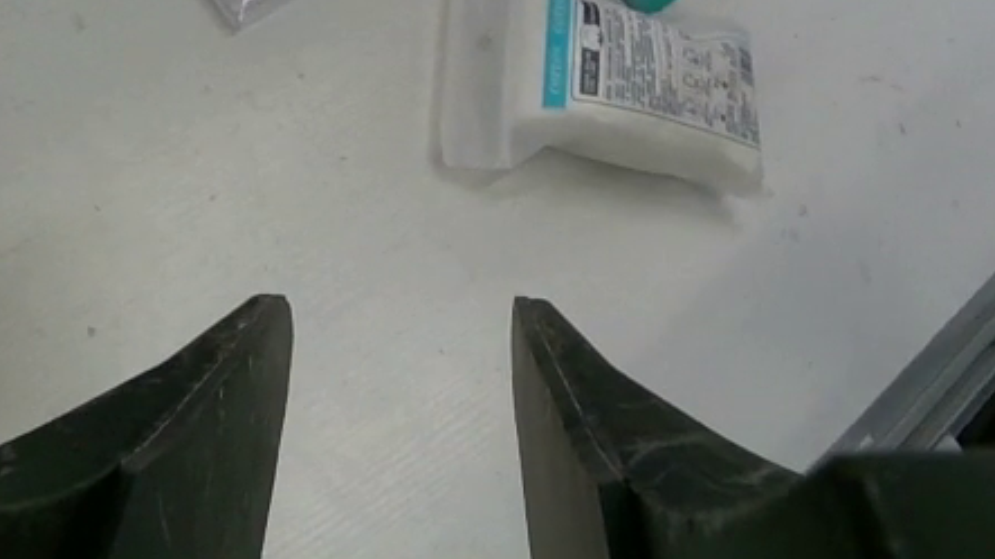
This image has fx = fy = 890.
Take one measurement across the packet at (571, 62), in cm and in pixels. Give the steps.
True size ~ 15.1 cm
Edges: (443, 50), (754, 80)
Size in the image = sqrt((754 - 443)**2 + (80 - 50)**2) = 312 px
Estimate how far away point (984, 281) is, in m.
0.52
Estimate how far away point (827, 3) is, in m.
0.51
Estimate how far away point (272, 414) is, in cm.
13.6
